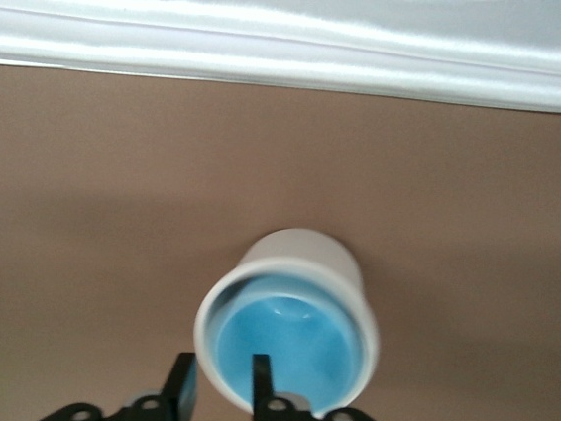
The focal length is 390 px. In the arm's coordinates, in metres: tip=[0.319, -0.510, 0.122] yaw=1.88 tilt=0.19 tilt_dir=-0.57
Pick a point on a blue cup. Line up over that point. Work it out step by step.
Blue cup: at (293, 338)
Going straight down, the gripper lands at: (240, 339)
Error right in the picture ≈ 0.028 m
Error up in the picture ≈ -0.004 m
Picture right, in the arm's axes = (cos(yaw), sin(yaw)) = (cos(1.88), sin(1.88)) = (-0.304, 0.953)
Picture up, in the arm's axes = (-sin(yaw), cos(yaw)) = (-0.953, -0.304)
Move = error right × picture right + error up × picture up = 0.028 × (-0.304, 0.953) + (-0.004) × (-0.953, -0.304) = (-0.005, 0.028) m
Goal = tip + move = (0.319, -0.510) + (-0.005, 0.028) = (0.314, -0.482) m
Distance to move = √((-0.005)² + 0.028²) = 0.028 m
Lined up before moving (within 0.02 m)? 0.028 ≥ 0.02, so no
